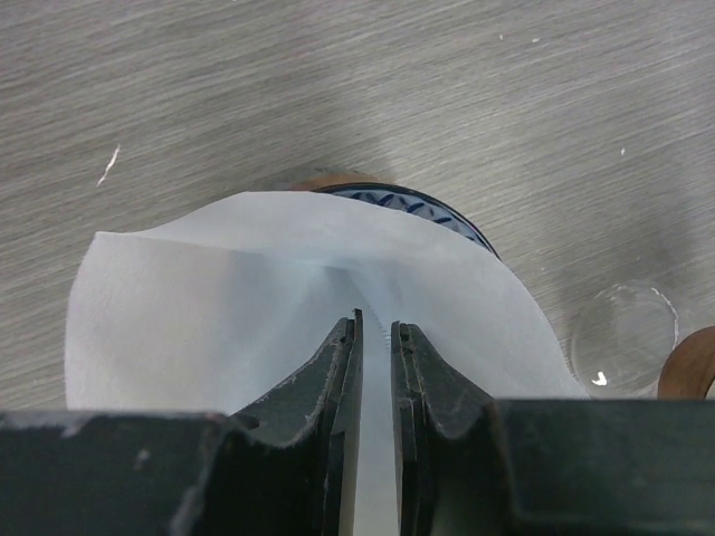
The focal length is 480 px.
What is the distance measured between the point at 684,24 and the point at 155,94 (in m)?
0.32

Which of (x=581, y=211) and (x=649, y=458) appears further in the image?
(x=581, y=211)

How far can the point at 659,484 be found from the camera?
2.9cm

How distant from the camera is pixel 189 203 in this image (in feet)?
0.92

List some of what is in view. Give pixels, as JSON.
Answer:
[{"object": "white paper coffee filter", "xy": [206, 302]}]

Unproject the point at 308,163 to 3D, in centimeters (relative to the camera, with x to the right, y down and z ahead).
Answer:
(-2.8, -6.1, 28.4)

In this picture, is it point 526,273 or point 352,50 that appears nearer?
point 352,50

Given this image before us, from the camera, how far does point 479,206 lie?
298mm

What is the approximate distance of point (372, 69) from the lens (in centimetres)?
27.7

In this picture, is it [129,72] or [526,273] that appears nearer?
[129,72]

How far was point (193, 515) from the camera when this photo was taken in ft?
0.10

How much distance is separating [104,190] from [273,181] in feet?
0.30

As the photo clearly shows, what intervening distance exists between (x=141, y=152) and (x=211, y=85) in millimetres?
54

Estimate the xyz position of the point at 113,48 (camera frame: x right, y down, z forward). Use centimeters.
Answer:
(-12.9, -11.6, 26.3)

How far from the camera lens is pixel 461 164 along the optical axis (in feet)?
0.96

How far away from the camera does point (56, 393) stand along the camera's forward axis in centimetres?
29.4

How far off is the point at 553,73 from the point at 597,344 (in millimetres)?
183

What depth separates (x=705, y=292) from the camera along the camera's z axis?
12.86 inches
